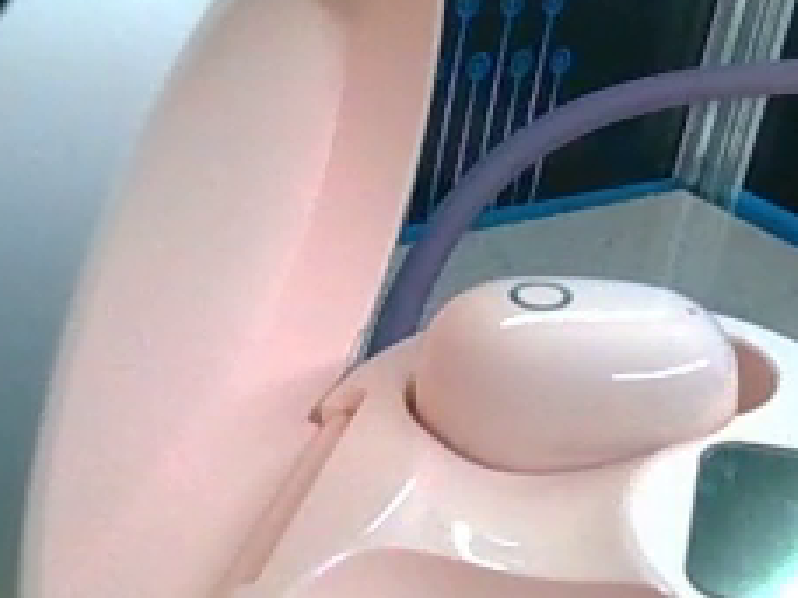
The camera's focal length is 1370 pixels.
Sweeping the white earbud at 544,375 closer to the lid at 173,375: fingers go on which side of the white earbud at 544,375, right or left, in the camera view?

Right

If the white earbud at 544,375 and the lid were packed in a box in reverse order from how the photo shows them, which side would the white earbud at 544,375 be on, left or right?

Left

